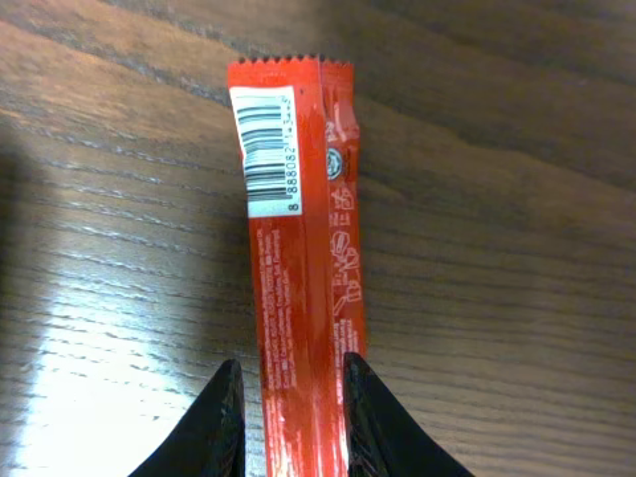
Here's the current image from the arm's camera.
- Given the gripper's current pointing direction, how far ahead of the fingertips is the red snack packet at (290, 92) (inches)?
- about 1.5 in
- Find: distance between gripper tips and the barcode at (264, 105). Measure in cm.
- about 6.8 cm
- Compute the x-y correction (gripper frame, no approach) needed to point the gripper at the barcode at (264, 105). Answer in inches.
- left: 0.2 in, then up: 2.2 in
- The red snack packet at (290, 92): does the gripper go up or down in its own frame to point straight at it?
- up
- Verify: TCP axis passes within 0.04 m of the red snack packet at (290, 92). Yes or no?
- no
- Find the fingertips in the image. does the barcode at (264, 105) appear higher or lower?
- higher
